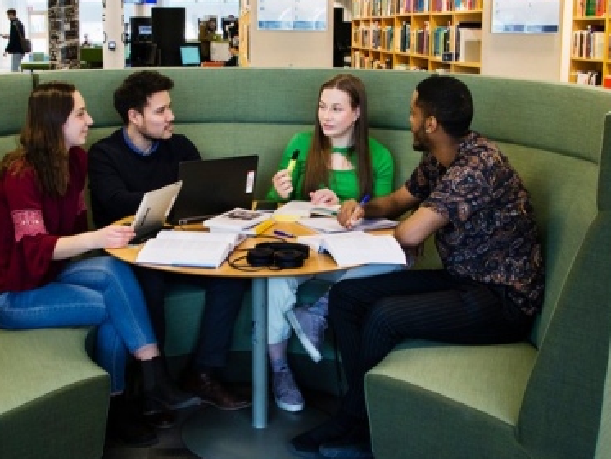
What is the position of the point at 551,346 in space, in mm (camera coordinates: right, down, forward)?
(615, 294, 2258)

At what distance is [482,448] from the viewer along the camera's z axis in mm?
2408

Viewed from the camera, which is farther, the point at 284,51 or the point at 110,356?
the point at 284,51

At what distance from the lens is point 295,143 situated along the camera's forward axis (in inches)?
148

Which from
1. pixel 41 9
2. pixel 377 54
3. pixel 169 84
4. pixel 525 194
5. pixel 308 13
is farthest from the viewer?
pixel 41 9

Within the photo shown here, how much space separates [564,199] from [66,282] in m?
1.63

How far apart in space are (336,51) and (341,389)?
30.9 ft

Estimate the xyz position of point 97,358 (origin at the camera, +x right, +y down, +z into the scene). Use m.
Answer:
(-0.71, 0.44, 2.98)

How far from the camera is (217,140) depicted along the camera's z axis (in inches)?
155

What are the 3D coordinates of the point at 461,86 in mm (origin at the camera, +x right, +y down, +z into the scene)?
(502, -465, 2883)

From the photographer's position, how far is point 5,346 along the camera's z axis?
2698mm

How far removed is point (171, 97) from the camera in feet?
12.8

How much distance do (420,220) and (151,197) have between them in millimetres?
856

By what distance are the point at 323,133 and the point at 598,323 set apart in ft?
5.43

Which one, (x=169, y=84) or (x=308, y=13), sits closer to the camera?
(x=169, y=84)

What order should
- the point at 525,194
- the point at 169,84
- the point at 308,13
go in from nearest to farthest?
the point at 525,194 → the point at 169,84 → the point at 308,13

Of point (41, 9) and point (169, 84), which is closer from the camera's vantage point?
point (169, 84)

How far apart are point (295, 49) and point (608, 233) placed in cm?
475

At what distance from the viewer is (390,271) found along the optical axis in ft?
10.2

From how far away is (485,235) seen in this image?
9.16 feet

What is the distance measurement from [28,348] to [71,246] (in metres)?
0.34

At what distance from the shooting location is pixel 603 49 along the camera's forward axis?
7734 millimetres

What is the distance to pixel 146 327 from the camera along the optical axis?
9.60ft
